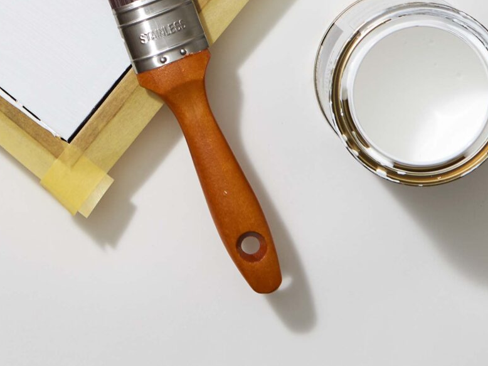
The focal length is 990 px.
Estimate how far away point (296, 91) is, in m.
0.52
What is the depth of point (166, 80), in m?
0.49
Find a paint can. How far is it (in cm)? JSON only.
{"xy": [413, 86], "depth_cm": 45.7}
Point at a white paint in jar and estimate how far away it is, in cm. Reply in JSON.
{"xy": [421, 95], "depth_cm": 45.7}
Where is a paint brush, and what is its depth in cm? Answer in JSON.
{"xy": [171, 53], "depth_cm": 48.4}
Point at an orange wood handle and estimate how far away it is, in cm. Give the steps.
Location: (216, 169)
Edges: (170, 63), (270, 290)
Size in the image = sqrt((270 - 170)**2 + (290 - 63)**2) = 248 px
True size ~ 12.3 cm
Depth = focal length * true size / size in the image = 990 * 12.3 / 248 = 49.1 cm
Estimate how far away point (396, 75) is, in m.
0.46
